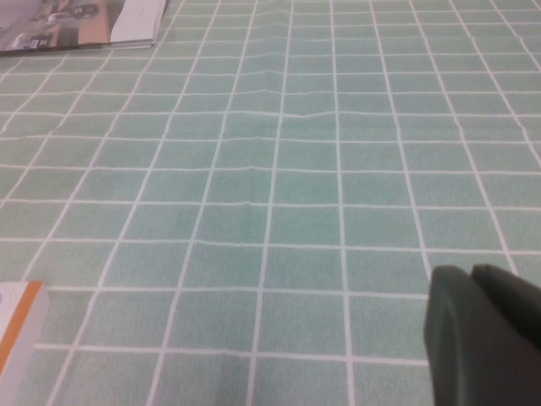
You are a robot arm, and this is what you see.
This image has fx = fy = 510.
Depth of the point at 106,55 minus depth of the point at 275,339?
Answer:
Roughly 289 millimeters farther from the camera.
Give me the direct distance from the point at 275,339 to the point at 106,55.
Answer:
Around 412 millimeters.
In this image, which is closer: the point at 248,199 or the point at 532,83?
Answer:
The point at 248,199 sits closer.
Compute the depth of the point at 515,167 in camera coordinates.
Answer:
About 372 millimeters from the camera.
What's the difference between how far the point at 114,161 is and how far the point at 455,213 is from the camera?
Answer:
It's 65 millimeters farther away.
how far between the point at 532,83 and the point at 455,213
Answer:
About 211 millimeters.
